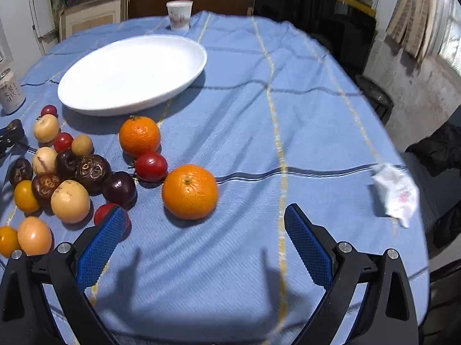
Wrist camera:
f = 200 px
1. If a printed copy of the photo were rotated by 180 degrees twice, where would the red tomato located at (150,164) be, left or right?
a) left b) right
a
2. If the camera had to face away from the red tomato located at (150,164), which way would it rotate, left or right?
a) right b) left
a
